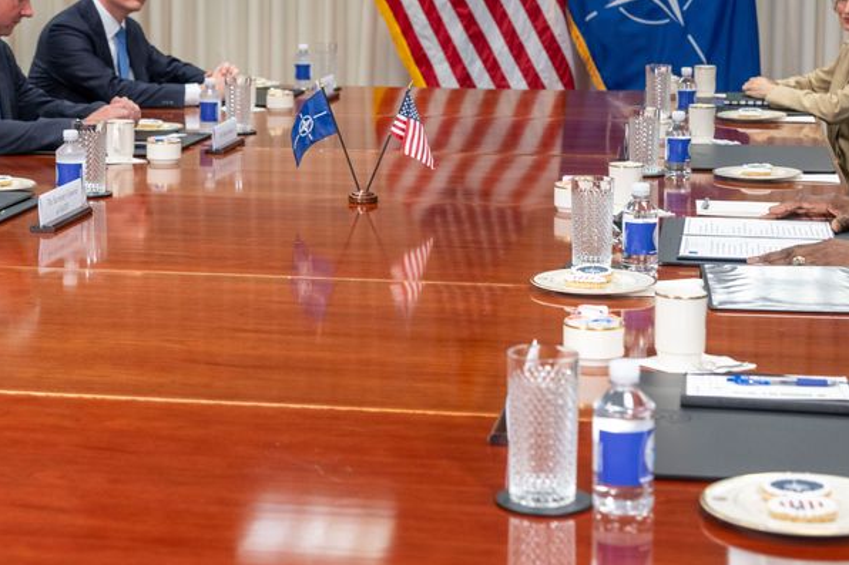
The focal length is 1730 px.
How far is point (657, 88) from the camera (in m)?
5.418
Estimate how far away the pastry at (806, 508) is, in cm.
175.6
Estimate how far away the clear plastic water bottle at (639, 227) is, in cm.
305.9
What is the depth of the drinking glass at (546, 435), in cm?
182.9
